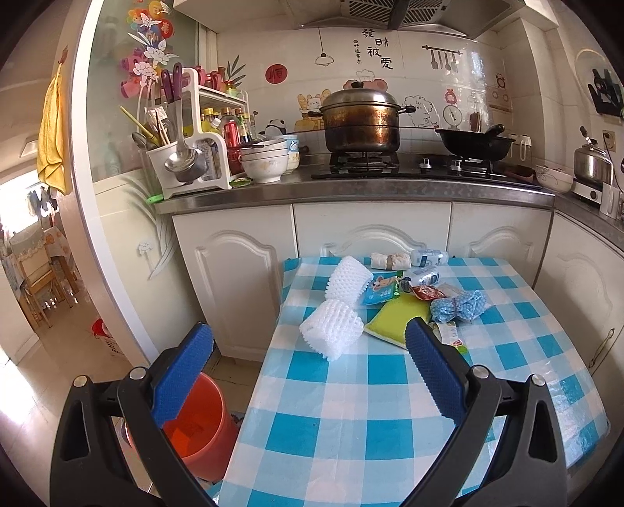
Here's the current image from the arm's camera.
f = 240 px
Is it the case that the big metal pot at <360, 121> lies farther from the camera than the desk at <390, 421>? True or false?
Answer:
true
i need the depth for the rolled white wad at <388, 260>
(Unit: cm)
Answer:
53.1 centimetres
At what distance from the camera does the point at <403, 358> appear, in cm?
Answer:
31.1 centimetres
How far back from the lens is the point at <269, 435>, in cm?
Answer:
22.0 centimetres
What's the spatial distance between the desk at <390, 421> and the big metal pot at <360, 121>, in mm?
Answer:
702 millimetres
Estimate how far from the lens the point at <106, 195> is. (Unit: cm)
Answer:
48.3 centimetres
